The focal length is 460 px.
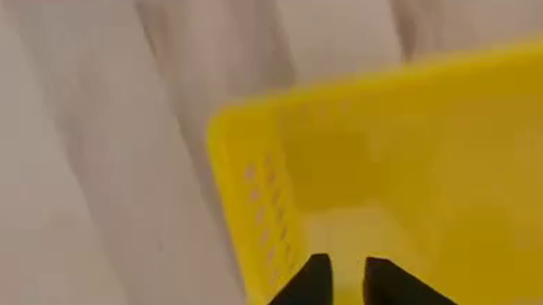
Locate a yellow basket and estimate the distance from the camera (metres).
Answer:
(480,204), 0.181 metres

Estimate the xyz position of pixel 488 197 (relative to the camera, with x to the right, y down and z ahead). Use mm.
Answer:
(90, 18, 180)

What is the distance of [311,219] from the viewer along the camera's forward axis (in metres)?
0.186

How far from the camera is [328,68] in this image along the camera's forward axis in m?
0.184

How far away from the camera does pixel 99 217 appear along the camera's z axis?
0.195 metres

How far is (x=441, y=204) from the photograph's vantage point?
0.596ft

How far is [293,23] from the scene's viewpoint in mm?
182

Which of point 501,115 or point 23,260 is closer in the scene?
point 501,115

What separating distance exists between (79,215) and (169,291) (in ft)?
0.161

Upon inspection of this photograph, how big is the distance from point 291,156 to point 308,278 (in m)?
0.096

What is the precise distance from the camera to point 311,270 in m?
0.093

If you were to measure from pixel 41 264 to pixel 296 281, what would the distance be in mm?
152

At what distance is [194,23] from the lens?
0.605ft

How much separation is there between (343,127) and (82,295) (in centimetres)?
13.3

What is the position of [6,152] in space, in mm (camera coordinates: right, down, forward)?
(-105, 0, 190)

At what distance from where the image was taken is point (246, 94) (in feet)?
0.611
